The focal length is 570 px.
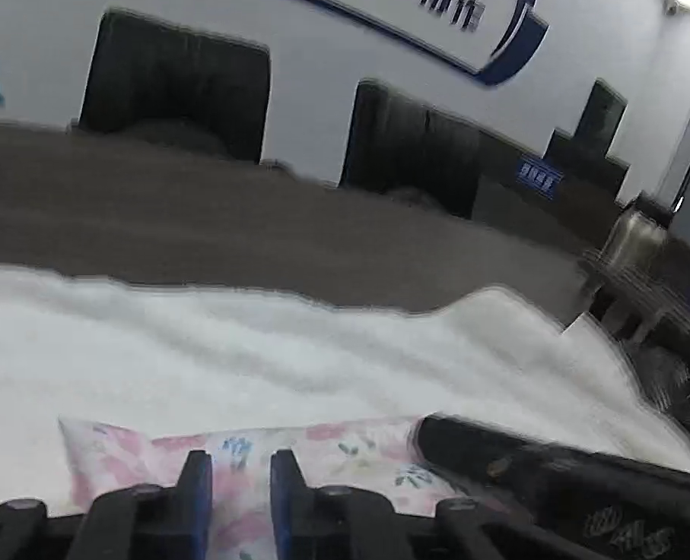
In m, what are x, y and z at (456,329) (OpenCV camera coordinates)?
(0.106, 0.045, 0.530)

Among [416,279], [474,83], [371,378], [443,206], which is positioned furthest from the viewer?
[474,83]

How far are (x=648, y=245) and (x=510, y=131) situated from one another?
230.0 centimetres

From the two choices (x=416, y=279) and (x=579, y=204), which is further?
(x=579, y=204)

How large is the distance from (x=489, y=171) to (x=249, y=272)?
231.9cm

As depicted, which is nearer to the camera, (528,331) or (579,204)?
(528,331)

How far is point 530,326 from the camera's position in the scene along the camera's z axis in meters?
0.529

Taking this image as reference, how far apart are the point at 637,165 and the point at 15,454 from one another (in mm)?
4131

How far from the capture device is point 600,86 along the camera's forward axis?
3300 mm

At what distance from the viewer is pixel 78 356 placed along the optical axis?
0.287m

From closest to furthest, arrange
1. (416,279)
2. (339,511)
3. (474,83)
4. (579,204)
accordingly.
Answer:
(339,511) < (416,279) < (579,204) < (474,83)

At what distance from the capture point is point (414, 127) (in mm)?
1537

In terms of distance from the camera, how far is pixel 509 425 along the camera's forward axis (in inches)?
16.49

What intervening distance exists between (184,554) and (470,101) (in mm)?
3134

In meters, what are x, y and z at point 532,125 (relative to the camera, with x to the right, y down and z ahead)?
(1.163, -0.941, 3.232)

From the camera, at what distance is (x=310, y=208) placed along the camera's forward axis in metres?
0.758

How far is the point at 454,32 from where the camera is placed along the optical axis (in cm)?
269.7

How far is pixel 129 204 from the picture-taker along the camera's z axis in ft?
1.735

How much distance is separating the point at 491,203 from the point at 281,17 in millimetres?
1209

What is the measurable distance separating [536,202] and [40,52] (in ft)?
7.429

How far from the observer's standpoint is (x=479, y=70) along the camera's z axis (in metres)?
2.877

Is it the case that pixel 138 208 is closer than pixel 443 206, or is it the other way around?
pixel 138 208

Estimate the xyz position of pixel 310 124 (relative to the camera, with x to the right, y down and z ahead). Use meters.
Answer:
(-0.149, -0.740, 2.615)
